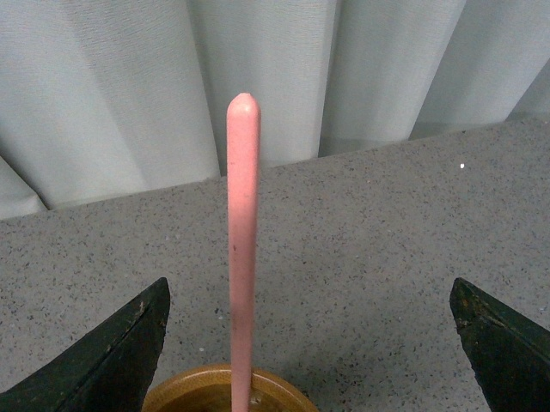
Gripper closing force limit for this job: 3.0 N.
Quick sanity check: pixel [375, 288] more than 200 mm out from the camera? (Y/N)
Y
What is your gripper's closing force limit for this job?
The closing force limit is 3.0 N.
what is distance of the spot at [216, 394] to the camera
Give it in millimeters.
125 mm
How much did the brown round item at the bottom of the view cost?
Can't tell from the photo.
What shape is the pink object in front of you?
Long and thin, with a rounded tip.
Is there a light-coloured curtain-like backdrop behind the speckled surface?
Yes, a pale, folded backdrop hangs behind the surface.
